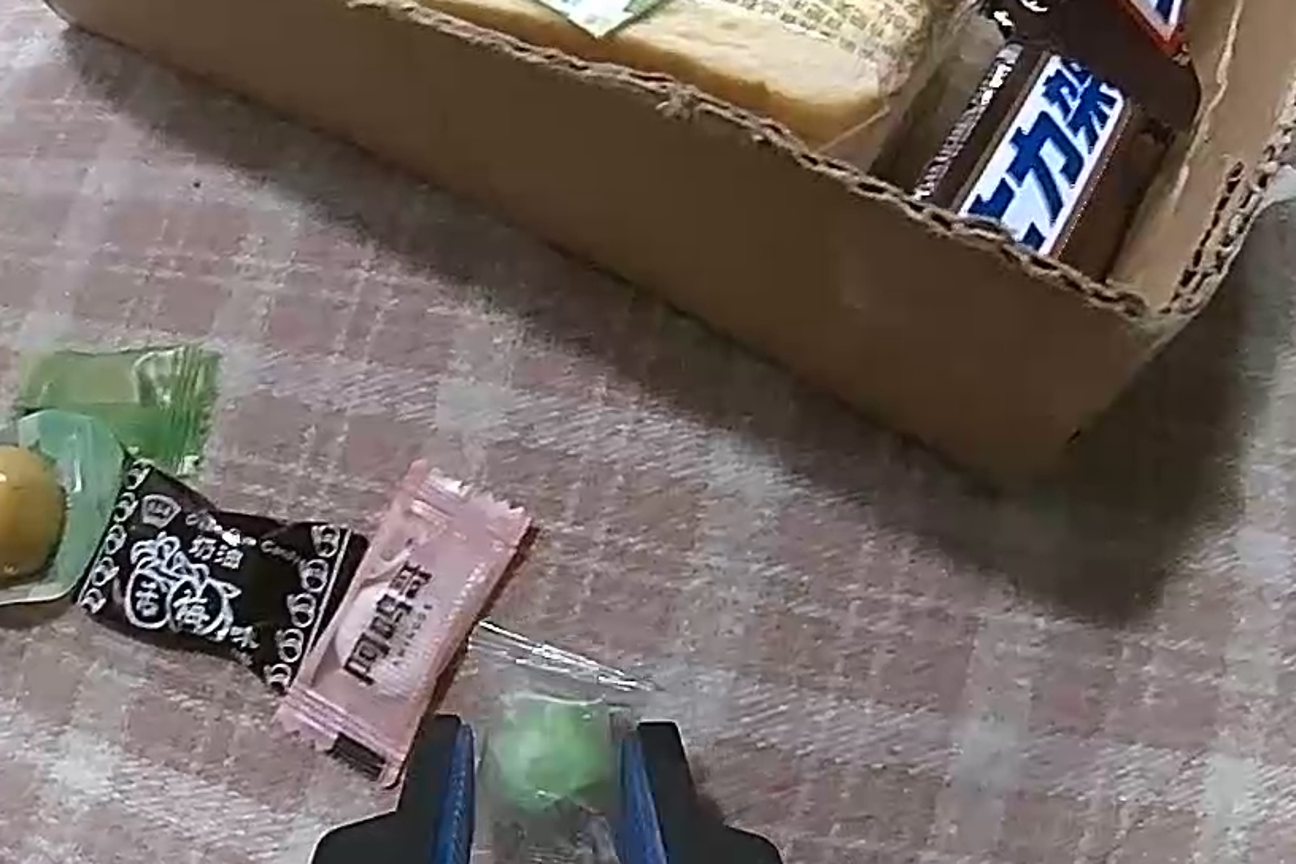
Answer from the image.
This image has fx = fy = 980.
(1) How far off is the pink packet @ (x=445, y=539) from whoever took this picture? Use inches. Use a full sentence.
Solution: Measured from the camera, the pink packet @ (x=445, y=539) is 6.1 inches away.
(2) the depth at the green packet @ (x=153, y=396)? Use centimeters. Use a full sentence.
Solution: In this image, the depth of the green packet @ (x=153, y=396) is roughly 17.1 centimeters.
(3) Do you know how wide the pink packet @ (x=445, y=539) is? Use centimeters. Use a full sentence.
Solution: Edge to edge, the pink packet @ (x=445, y=539) spans 2.0 centimeters.
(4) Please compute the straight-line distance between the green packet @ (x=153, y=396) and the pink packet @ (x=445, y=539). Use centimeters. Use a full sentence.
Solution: The segment joining the green packet @ (x=153, y=396) and the pink packet @ (x=445, y=539) has a length of 6.4 centimeters.
